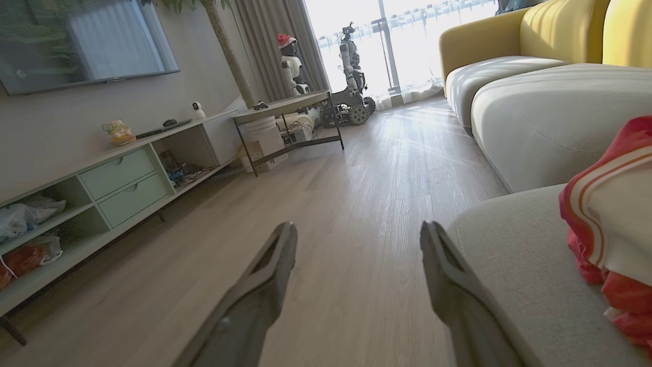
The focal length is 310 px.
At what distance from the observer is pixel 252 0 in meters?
3.394

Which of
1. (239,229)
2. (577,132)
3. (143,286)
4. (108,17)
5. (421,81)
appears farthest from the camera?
(421,81)

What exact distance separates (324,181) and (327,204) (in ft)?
1.127

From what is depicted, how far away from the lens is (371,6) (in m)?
3.371

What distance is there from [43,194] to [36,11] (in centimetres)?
97.2

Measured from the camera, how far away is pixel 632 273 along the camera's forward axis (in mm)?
184

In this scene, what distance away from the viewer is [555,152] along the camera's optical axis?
62.2 cm

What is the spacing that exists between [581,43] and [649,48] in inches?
19.22

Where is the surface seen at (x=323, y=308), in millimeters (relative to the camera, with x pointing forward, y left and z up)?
(873, 5, -345)

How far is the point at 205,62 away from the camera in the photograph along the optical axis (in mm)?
2859

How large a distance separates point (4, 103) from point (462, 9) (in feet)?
12.026

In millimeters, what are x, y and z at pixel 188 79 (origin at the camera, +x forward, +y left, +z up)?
(2628, 1113, 843)

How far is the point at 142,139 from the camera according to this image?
1963 mm

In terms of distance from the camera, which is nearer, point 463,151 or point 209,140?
point 463,151

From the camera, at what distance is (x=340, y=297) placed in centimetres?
88.9

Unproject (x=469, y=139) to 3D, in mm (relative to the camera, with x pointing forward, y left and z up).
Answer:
(1755, -841, 256)

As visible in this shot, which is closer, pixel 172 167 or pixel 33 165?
pixel 33 165

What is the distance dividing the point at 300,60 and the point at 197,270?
275.3cm

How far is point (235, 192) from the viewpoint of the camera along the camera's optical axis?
218.0cm

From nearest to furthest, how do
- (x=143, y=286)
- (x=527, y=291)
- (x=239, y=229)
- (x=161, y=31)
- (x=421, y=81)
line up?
(x=527, y=291) → (x=143, y=286) → (x=239, y=229) → (x=161, y=31) → (x=421, y=81)

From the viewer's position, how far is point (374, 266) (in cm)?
96.4

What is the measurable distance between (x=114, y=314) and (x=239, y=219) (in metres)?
0.666
